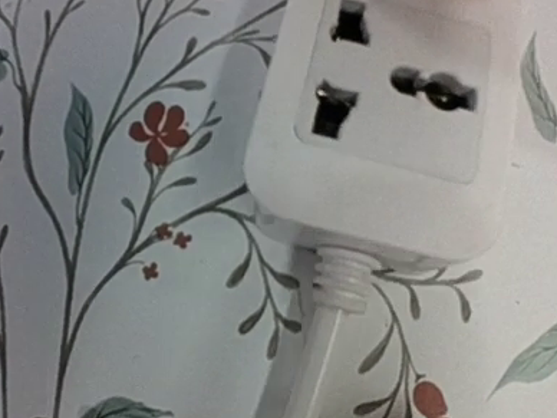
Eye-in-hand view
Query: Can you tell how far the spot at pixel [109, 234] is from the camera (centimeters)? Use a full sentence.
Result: The spot at pixel [109, 234] is at a depth of 11cm.
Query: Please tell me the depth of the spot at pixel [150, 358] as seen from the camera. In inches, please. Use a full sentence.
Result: Looking through the camera, the spot at pixel [150, 358] is about 4in away.
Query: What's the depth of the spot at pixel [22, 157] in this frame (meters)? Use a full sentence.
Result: In camera coordinates, the spot at pixel [22, 157] has a depth of 0.12m.
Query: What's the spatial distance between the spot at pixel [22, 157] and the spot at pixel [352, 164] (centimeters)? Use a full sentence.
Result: The distance of the spot at pixel [22, 157] from the spot at pixel [352, 164] is about 9cm.
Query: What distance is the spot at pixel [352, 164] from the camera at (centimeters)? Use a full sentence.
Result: From the lens, the spot at pixel [352, 164] is about 8cm away.
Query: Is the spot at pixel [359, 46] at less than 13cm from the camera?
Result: Yep
